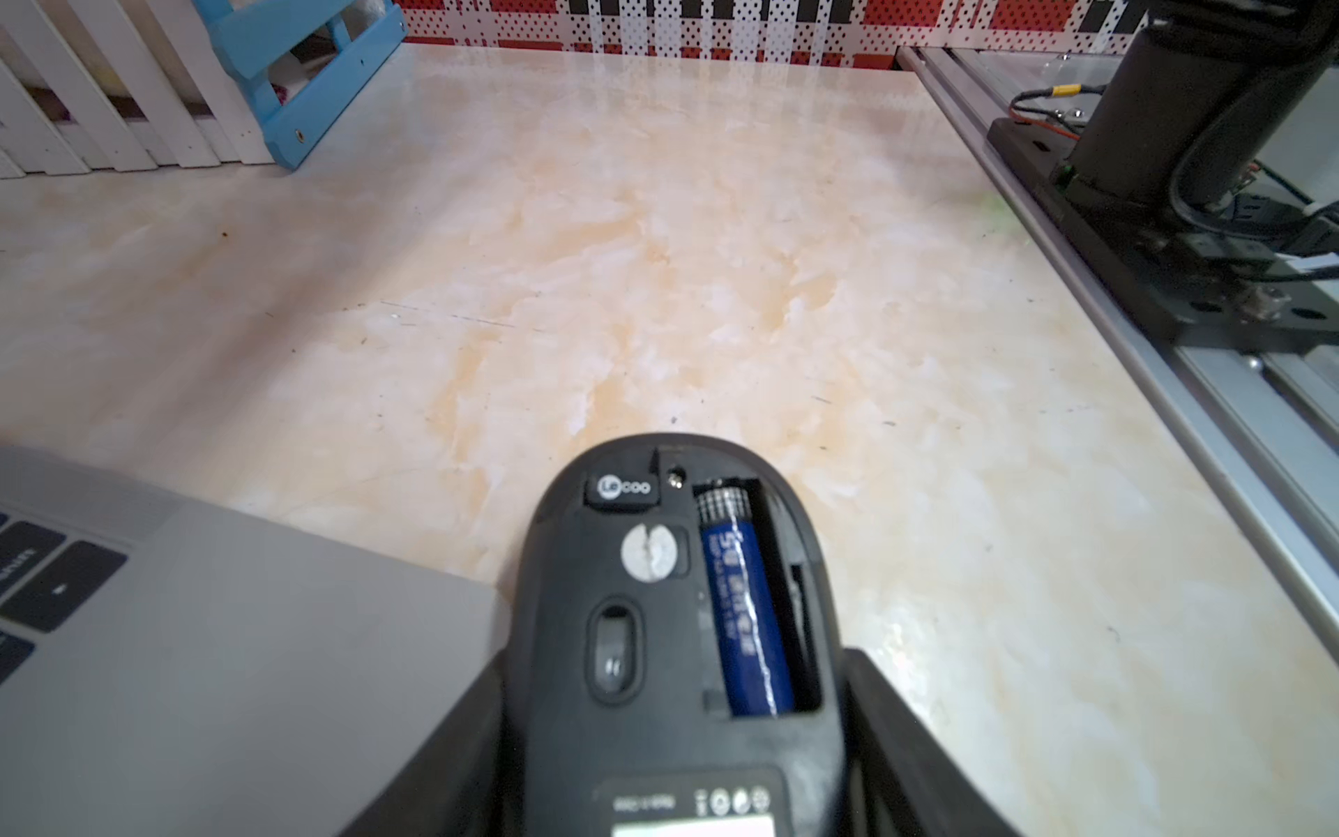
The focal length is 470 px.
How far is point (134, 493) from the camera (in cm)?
11.7
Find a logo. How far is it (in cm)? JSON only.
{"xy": [611, 486], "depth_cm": 9.2}
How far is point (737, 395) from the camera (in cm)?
15.5
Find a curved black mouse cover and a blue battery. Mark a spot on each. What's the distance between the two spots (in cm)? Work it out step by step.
Curved black mouse cover: at (634, 751), depth ≈ 6.9 cm
Blue battery: at (755, 669), depth ≈ 7.7 cm
Difference across the image ≈ 2.0 cm
Depth difference = 7.7 - 6.9 = 0.8 cm
Straight-line distance = sqrt(difference across the image^2 + depth difference^2) = sqrt(2.0^2 + 0.8^2) = 2.2 cm
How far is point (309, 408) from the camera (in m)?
0.148
